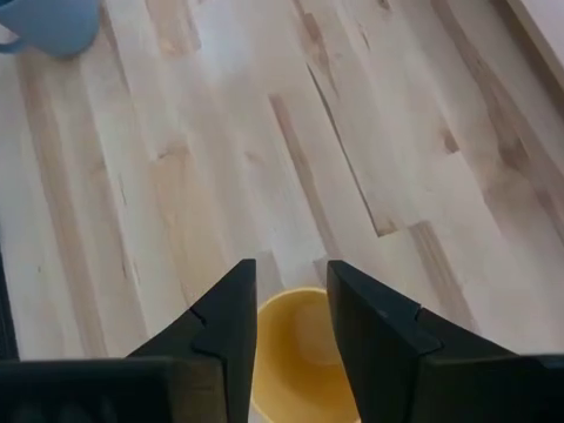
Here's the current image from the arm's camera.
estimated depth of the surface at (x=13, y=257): 15 in.
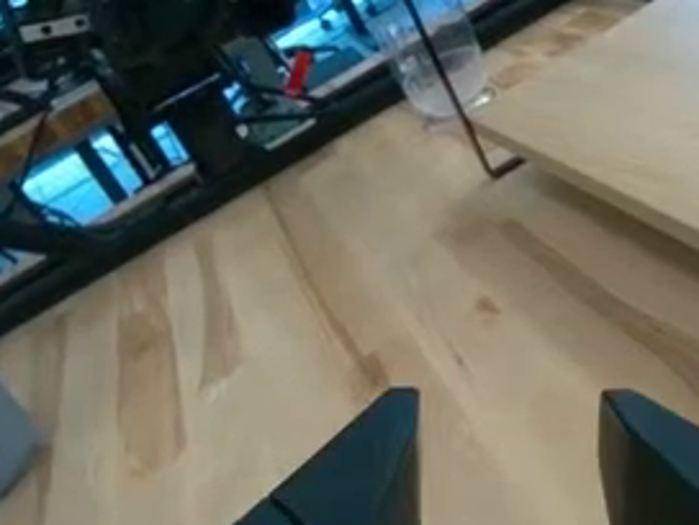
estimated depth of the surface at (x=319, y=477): 3 in.
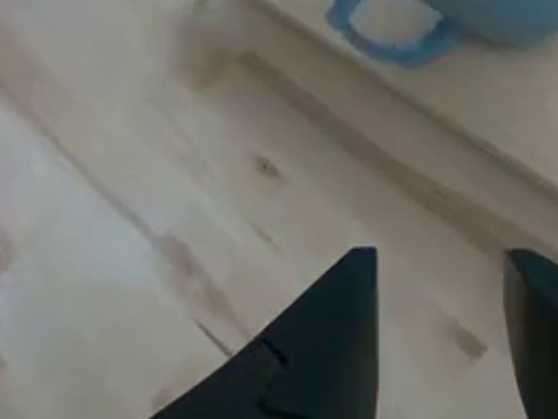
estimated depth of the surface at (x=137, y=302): 15 in.
